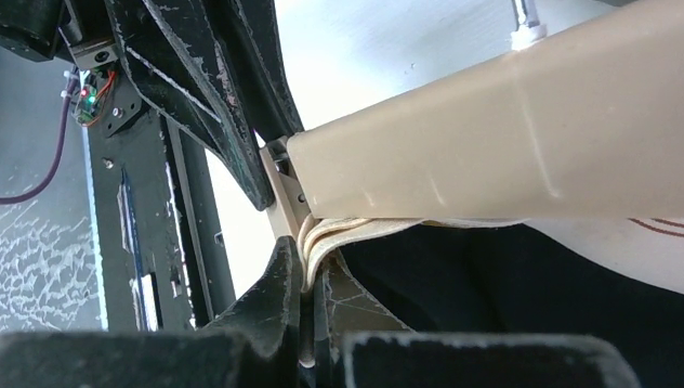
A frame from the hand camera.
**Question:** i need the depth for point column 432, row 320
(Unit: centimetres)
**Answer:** Approx. 22.2 centimetres.

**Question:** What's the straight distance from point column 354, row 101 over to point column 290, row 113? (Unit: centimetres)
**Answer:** Approx. 16.4 centimetres.

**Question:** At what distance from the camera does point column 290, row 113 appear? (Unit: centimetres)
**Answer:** Approx. 16.6 centimetres.

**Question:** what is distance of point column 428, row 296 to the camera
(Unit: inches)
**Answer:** Approx. 8.8 inches.

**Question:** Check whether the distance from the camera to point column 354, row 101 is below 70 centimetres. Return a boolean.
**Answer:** True

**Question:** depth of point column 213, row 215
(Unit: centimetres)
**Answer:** Approx. 38.4 centimetres.

